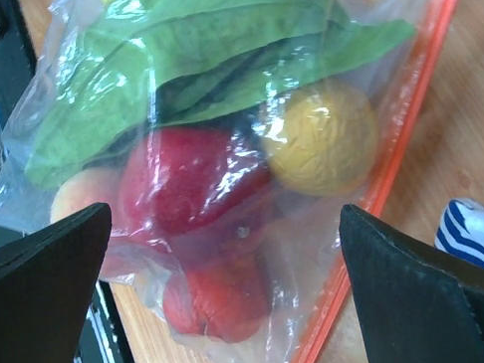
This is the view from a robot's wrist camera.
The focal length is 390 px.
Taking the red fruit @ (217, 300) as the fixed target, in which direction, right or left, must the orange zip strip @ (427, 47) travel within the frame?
left

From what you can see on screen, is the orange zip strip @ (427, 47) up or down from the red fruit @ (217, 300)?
up

